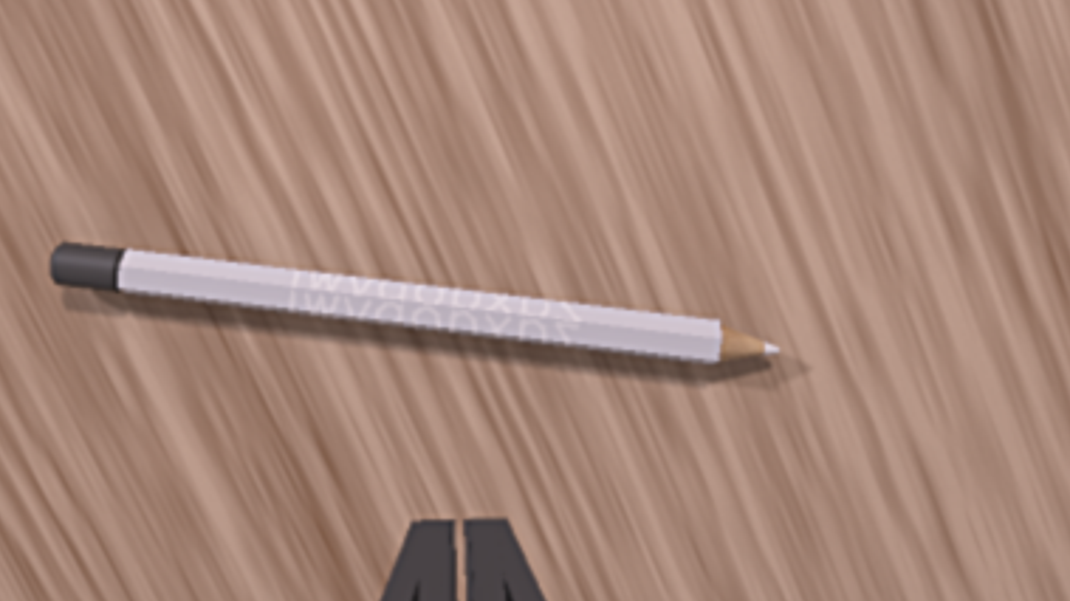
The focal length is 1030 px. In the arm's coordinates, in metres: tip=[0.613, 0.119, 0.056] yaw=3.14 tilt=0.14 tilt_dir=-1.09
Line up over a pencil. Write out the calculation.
Pencil: at (402, 303)
Where the gripper would land: (476, 343)
Error right in the picture ≈ -0.012 m
Error up in the picture ≈ 0.011 m
Picture right, in the arm's axes = (cos(yaw), sin(yaw)) = (cos(3.14), sin(3.14)) = (-1.000, 0.002)
Picture up, in the arm's axes = (-sin(yaw), cos(yaw)) = (-0.002, -1.000)
Move = error right · picture right + error up · picture up = -0.012 · (-1.000, 0.002) + 0.011 · (-0.002, -1.000) = (0.012, -0.011) m
Target = tip + move = (0.613, 0.119) + (0.012, -0.011) = (0.625, 0.108) m
Length of the move = √(0.012² + (-0.011)²) = 0.016 m
Lined up before moving (within 0.02 m)? 0.016 < 0.02, so yes
